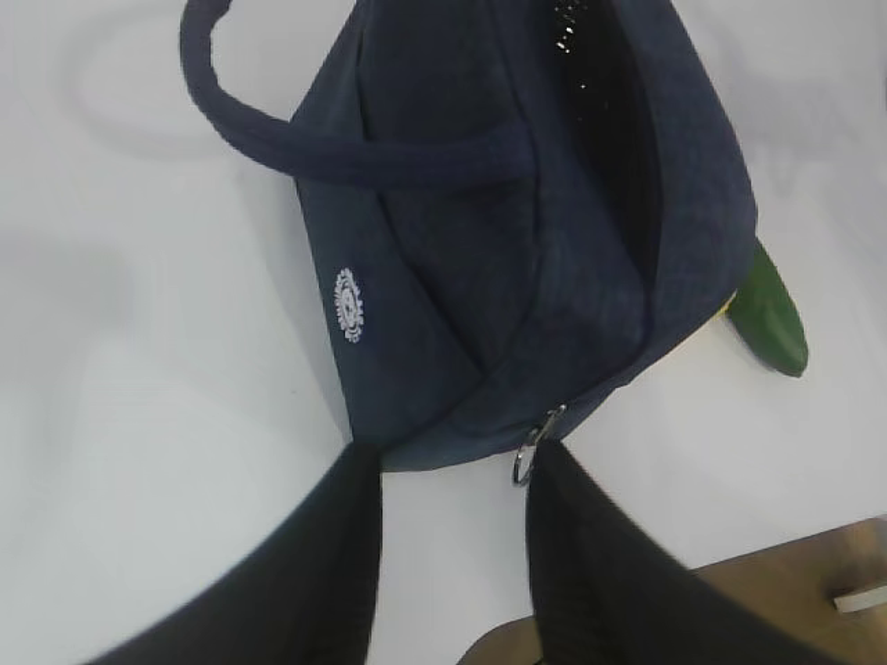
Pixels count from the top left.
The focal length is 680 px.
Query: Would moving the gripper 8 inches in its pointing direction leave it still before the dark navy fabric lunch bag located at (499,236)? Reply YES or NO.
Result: NO.
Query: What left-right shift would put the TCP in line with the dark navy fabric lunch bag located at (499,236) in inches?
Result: Right: 0.6 inches.
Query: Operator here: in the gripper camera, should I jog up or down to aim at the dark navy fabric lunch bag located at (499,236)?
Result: Up.
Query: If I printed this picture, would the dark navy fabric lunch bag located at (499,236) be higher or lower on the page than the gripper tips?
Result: Higher.
